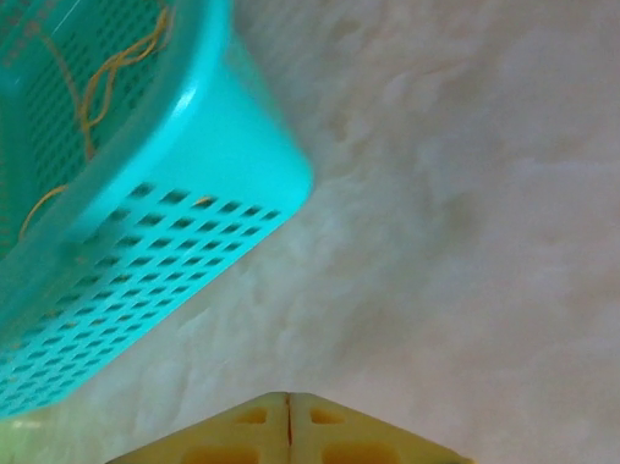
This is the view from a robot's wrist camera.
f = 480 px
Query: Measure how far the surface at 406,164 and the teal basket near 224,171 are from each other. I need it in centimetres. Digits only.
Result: 7.5
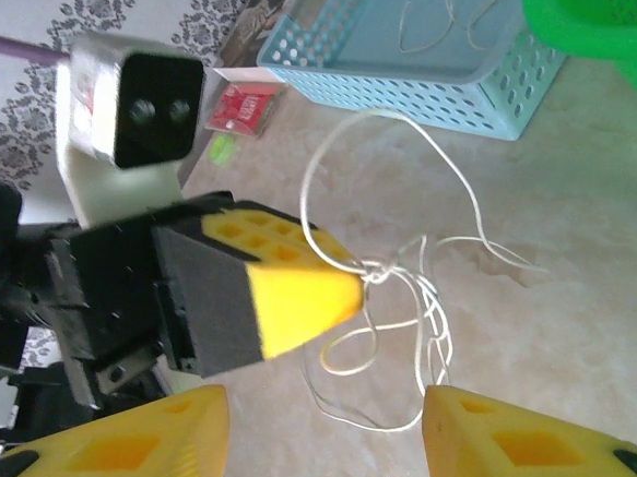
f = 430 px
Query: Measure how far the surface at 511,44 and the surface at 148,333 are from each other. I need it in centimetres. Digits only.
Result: 24.5
